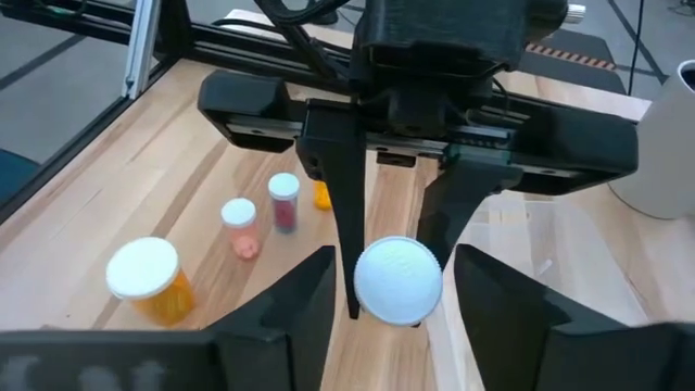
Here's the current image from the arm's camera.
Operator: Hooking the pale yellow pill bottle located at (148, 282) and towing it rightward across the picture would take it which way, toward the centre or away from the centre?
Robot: Toward the centre
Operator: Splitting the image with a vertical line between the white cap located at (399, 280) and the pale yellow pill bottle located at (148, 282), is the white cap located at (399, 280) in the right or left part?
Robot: Right
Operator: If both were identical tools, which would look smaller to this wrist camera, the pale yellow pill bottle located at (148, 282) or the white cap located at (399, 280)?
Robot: The pale yellow pill bottle
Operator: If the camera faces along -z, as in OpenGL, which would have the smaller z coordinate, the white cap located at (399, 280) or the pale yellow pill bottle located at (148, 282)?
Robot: The pale yellow pill bottle
